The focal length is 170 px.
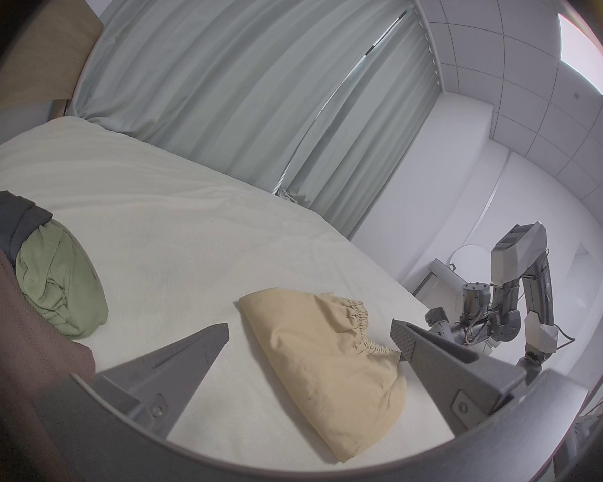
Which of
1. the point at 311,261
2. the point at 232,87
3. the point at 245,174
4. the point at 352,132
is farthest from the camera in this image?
the point at 352,132

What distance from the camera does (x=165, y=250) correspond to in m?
0.242

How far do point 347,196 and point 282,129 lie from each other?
0.991 metres

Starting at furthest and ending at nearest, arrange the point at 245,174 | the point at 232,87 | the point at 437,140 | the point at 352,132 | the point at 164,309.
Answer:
the point at 437,140
the point at 352,132
the point at 245,174
the point at 232,87
the point at 164,309

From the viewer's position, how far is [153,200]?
1.049 ft

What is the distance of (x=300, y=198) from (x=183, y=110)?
1075 millimetres

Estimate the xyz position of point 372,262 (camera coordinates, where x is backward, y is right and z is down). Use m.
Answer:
(-1.121, 0.482, 0.150)

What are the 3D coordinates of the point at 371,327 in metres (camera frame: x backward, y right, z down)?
(-0.389, 0.174, 0.217)

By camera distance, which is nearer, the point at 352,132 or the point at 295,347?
the point at 295,347

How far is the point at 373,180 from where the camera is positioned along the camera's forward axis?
1.825 metres

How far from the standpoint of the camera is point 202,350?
2.61 inches

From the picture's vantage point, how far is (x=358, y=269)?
77.3 centimetres

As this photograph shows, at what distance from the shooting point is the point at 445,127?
5.224 ft

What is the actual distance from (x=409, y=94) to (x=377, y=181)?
108.4cm

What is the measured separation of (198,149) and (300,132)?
69.0cm

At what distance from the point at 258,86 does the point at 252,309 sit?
1.151 metres

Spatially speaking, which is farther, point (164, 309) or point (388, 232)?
point (388, 232)

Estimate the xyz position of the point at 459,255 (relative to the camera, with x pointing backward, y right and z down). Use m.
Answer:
(-1.863, 2.164, 0.210)

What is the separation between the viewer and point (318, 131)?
46.24 inches

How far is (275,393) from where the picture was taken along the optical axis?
0.161 metres

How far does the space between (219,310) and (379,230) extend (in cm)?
219.9

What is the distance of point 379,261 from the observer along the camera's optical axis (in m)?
2.117
